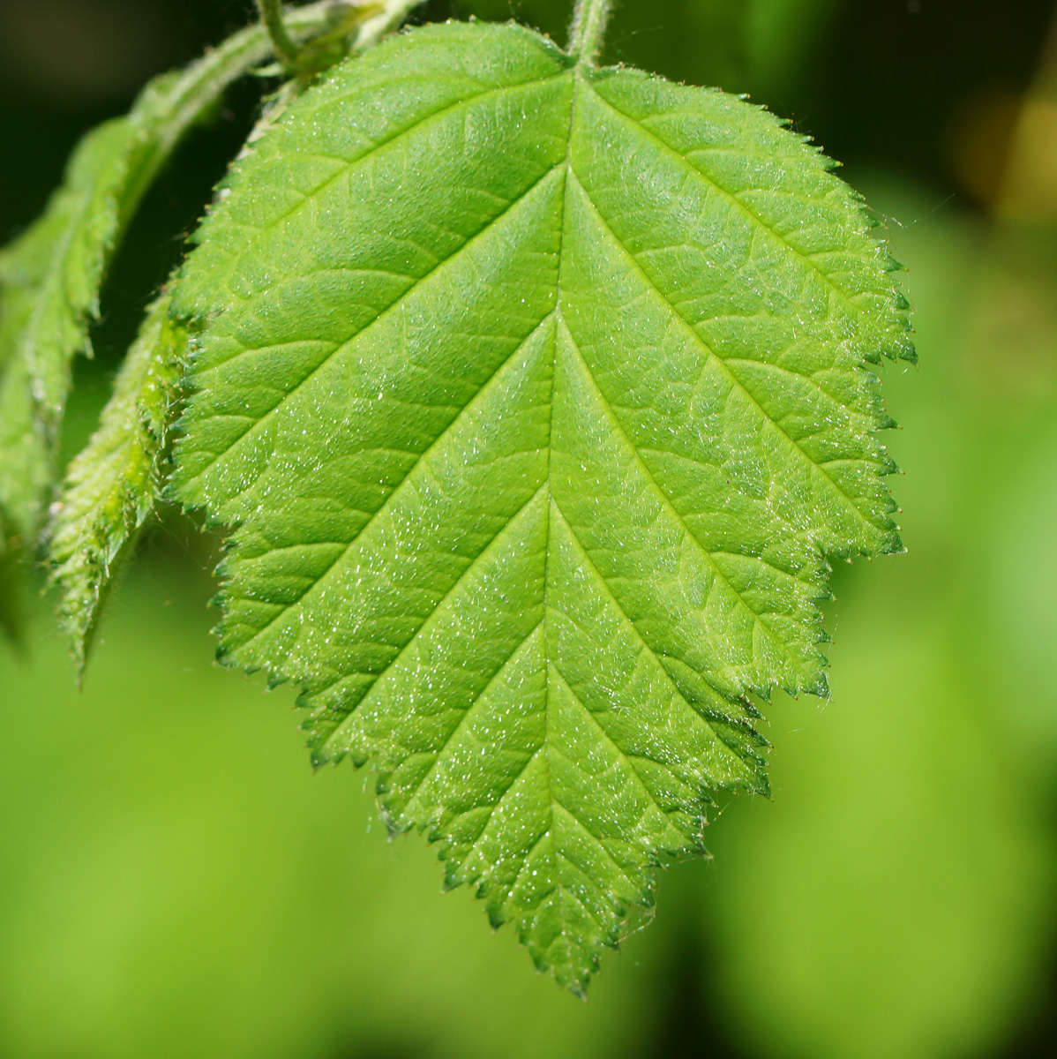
what depth is the smaller leaf behind @ (x=116, y=476) at
Answer: I'd say 4.6 inches.
Depth check: which is nearer the camera, pixel (x=708, y=580) or pixel (x=12, y=493)?
Answer: Pixel (x=708, y=580) sits closer.
The smaller leaf behind @ (x=116, y=476) is how far from pixel (x=688, y=809)?
Answer: About 2.0 inches.
camera to pixel (x=367, y=631) distance pls
Answer: Estimated at 4.4 inches.
Pixel (x=688, y=809) is how far from the camera?
Answer: 4.3 inches.
